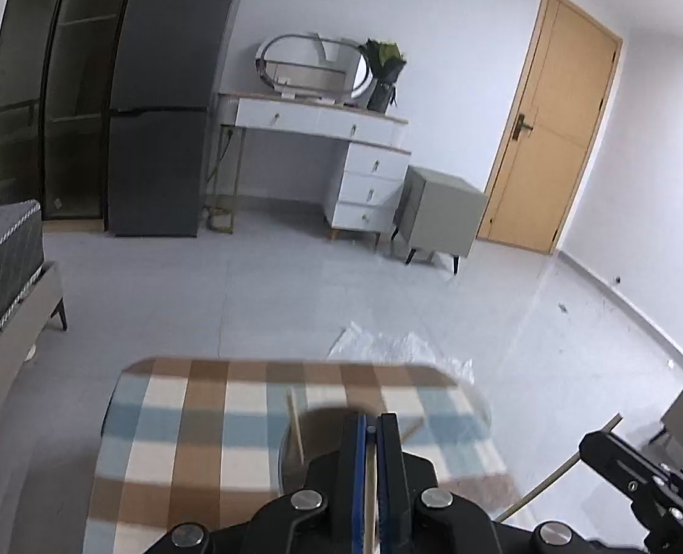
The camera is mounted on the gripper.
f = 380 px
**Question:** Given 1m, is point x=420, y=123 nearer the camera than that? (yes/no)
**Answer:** no

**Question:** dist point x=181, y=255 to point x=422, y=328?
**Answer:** 1.13m

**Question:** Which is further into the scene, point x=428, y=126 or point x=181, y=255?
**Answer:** point x=428, y=126

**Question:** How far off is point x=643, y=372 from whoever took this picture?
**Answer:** 1.56m

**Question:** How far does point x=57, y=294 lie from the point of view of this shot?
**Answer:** 0.96m

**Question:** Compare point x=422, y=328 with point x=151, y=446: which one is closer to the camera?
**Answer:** point x=151, y=446

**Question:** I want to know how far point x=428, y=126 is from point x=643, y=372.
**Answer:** 1.98m

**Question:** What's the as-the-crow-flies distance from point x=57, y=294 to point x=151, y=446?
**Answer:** 0.86m

